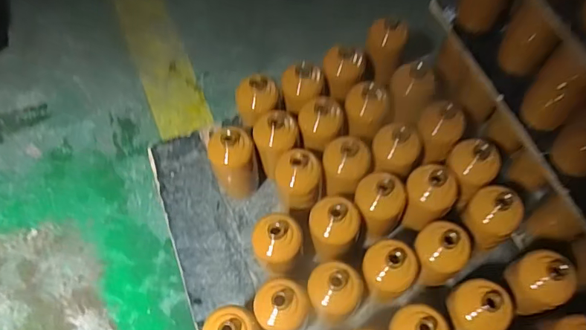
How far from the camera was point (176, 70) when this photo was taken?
1.174 meters

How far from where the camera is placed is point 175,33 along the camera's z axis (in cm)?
122.8

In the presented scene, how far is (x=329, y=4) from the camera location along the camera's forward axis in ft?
4.068

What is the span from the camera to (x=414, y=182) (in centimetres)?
76.6

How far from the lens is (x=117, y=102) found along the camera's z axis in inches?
45.18

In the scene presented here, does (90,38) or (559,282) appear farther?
(90,38)

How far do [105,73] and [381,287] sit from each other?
89.1cm

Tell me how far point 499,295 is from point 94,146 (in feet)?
2.997

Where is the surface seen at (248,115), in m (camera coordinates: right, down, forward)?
(-0.084, -0.094, 0.869)

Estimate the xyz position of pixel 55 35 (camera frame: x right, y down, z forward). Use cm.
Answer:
(-65.0, -35.5, 125.1)

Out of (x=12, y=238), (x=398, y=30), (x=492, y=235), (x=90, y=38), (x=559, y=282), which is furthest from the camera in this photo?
(x=90, y=38)

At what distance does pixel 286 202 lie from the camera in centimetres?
83.8

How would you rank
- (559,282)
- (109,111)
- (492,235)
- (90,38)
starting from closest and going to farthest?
1. (559,282)
2. (492,235)
3. (109,111)
4. (90,38)

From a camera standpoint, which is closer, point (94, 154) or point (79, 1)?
point (94, 154)

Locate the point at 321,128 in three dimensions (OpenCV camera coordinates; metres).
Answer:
(0.051, -0.065, 0.818)

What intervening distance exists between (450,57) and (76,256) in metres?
0.896

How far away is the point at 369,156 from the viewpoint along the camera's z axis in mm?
788

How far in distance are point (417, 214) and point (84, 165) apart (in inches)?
30.30

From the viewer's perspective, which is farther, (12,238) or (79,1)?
(79,1)

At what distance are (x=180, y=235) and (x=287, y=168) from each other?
0.279 m

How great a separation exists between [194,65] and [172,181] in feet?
1.246

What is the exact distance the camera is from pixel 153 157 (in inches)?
37.69

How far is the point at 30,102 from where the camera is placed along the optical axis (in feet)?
3.737
